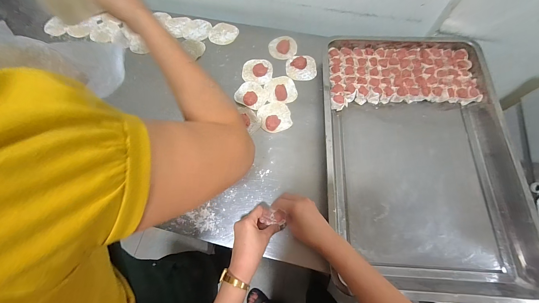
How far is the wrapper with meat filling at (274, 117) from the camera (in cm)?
56.2
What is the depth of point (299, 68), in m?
0.608
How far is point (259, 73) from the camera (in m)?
0.605
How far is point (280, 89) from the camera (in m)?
0.578
